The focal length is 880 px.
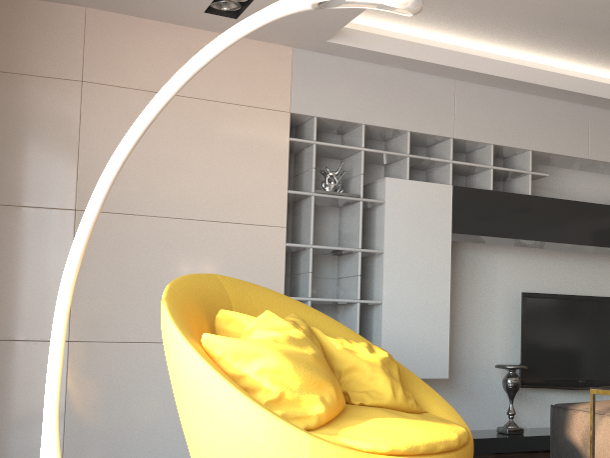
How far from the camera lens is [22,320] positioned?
192 inches

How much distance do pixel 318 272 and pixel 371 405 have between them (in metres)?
2.25

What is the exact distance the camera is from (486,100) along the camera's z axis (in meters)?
5.97

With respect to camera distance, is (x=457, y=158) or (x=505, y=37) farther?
(x=457, y=158)

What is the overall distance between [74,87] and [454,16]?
7.15 ft

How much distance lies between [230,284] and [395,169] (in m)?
2.24

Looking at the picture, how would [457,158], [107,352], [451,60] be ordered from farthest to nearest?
[457,158] → [451,60] → [107,352]

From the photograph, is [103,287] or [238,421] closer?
[238,421]

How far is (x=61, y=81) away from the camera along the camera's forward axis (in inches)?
200

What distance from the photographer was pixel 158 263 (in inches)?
201

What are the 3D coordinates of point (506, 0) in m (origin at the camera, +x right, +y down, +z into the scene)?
(1.15, -1.31, 4.99)

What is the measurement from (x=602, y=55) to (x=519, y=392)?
2.47m

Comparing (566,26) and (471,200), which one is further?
(471,200)

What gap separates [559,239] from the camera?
19.9 ft

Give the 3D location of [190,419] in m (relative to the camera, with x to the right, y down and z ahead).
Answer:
(-0.38, 0.65, 3.07)

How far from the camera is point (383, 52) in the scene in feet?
18.0

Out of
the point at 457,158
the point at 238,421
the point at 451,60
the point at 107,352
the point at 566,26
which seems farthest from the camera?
the point at 457,158

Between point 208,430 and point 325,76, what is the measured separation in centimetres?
309

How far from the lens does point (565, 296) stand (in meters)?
6.32

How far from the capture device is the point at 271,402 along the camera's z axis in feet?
10.1

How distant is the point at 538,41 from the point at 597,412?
2482mm

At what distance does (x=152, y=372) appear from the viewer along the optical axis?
504 cm

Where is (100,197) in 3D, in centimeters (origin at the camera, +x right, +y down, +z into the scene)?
(-66, -10, 309)
